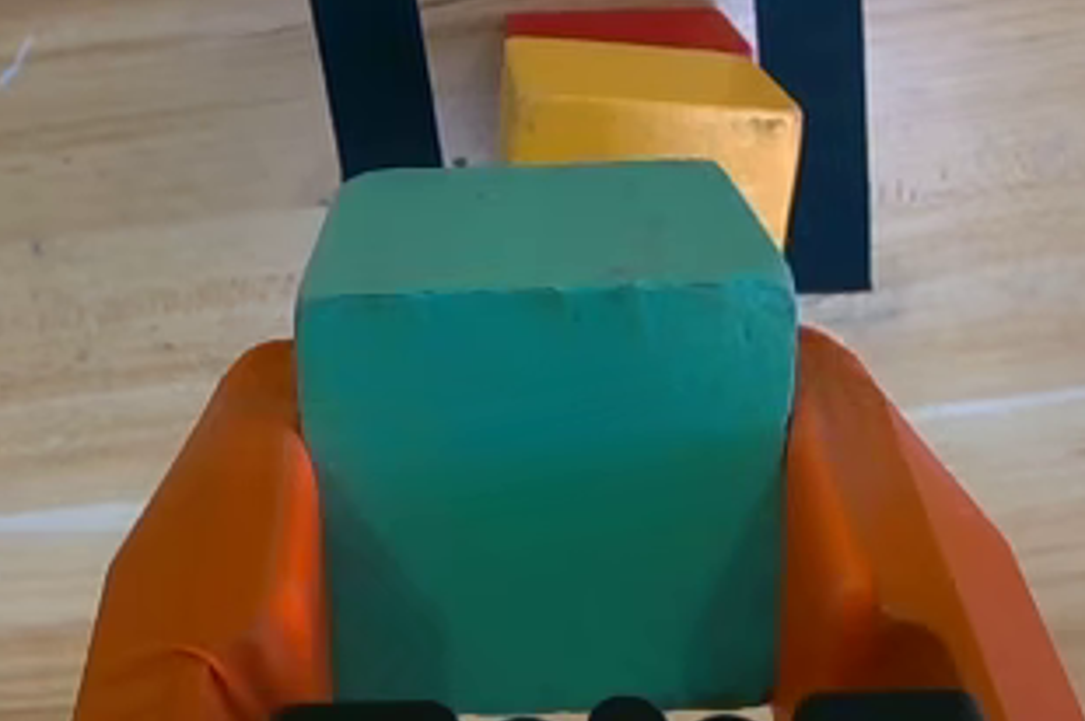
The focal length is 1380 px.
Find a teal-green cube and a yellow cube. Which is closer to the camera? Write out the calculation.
Teal-green cube: at (540, 348), depth ≈ 11.7 cm
Yellow cube: at (586, 103), depth ≈ 18.2 cm
Depths: 11.7 < 18.2
Answer: teal-green cube
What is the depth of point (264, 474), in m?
0.116
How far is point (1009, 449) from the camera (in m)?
0.287
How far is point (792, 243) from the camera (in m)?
0.272
